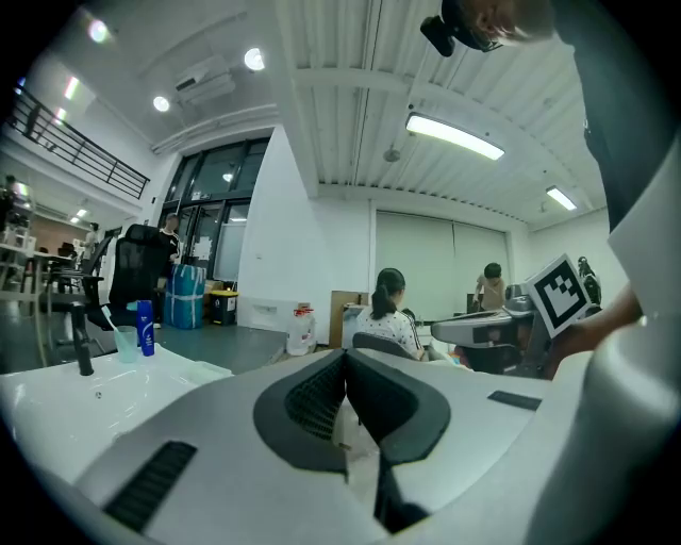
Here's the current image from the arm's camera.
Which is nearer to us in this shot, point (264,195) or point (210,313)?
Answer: point (210,313)
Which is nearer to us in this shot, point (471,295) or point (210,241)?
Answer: point (471,295)
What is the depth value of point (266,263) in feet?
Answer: 8.6 ft
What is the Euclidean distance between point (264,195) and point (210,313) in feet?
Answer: 7.6 ft
